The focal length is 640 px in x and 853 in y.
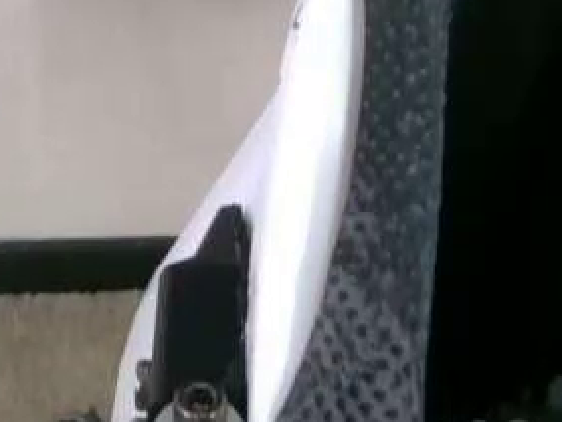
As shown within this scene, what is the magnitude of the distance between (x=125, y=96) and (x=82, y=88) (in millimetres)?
37

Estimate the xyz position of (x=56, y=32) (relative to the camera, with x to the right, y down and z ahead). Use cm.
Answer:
(-17.5, -10.4, 48.4)

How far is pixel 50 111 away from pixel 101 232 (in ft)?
0.391

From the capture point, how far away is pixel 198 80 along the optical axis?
0.551m

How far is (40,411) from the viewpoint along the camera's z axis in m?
0.539

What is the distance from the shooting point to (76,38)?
49.2 cm

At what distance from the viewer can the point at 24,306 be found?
595 millimetres

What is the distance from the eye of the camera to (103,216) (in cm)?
59.4

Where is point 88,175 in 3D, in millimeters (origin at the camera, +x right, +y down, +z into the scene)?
(-175, -24, 564)

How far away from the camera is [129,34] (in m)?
0.507

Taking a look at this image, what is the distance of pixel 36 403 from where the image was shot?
54.4 cm

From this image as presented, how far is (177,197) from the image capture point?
613mm

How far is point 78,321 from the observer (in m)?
0.606

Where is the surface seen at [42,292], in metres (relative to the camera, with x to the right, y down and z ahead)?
(-0.237, 0.061, 0.607)
